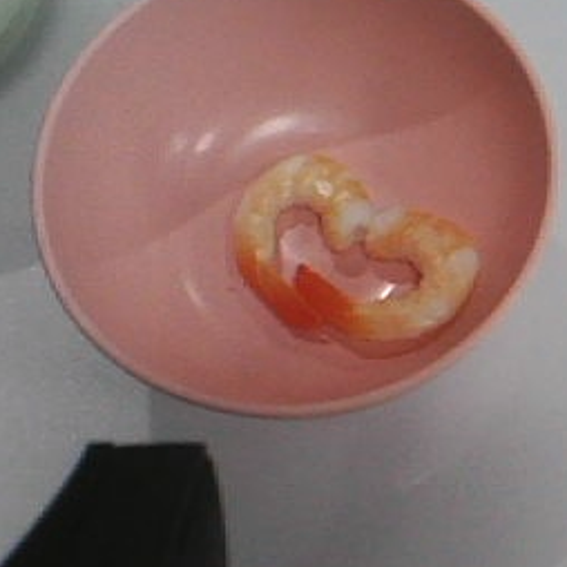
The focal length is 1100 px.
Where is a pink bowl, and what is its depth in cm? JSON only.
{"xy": [264, 56], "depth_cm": 32.5}
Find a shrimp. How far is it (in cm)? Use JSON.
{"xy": [318, 184], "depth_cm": 32.9}
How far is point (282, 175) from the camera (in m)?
0.331
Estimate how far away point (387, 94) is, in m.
0.331
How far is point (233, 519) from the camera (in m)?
0.305
